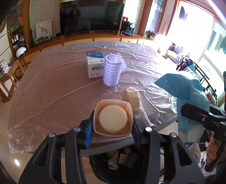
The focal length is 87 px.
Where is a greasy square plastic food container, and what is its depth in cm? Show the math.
Pixel: (113, 117)
Opposite edges: (93, 116), (132, 119)
Size in pixels = sqrt((132 - 93)^2 + (119 - 116)^2) = 39 px
Real size: about 4.6 cm
Depth = focal length * real size / size in pixels = 87 * 4.6 / 39 = 10.3 cm
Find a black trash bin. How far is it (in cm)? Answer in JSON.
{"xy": [120, 160], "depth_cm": 33.4}
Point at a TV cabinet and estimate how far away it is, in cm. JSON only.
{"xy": [91, 38], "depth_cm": 134.5}
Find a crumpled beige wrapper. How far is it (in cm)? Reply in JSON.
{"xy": [132, 97], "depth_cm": 14.5}
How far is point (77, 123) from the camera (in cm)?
14.8
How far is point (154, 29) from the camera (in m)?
1.849
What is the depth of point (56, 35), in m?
1.311
